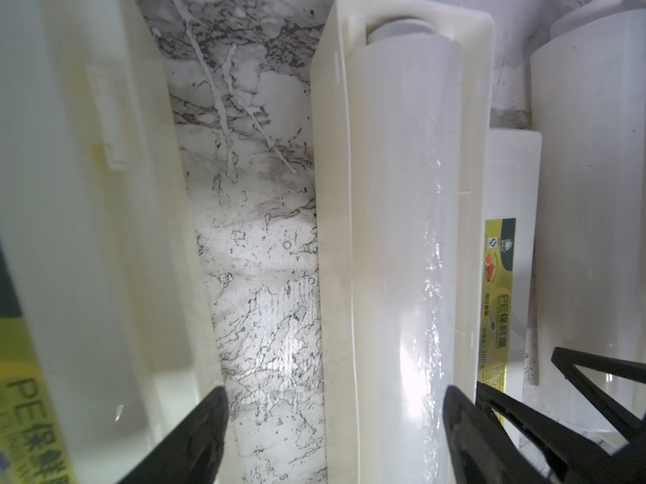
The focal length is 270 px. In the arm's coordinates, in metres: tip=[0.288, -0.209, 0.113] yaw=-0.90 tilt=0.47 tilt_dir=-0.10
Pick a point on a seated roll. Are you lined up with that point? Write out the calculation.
Seated roll: pixel (402, 251)
Going straight down, the gripper lands at: (281, 304)
Error right in the image ≈ 0.040 m
Error up in the image ≈ 0.045 m
Image right, in the arm's axes = (cos(yaw), sin(yaw)) = (cos(-0.90), sin(-0.90)) = (0.622, -0.783)
Image up, in the arm's axes = (-sin(yaw), cos(yaw)) = (0.783, 0.622)
Move = error right · image right + error up · image up = 0.040 · (0.622, -0.783) + 0.045 · (0.783, 0.622) = (0.060, -0.003) m
New position = tip + move = (0.288, -0.209) + (0.060, -0.003) = (0.348, -0.212) m
Distance to move = √(0.060² + (-0.003)²) = 0.060 m
Lined up (within 0.02 m)? 0.060 ≥ 0.02, so no
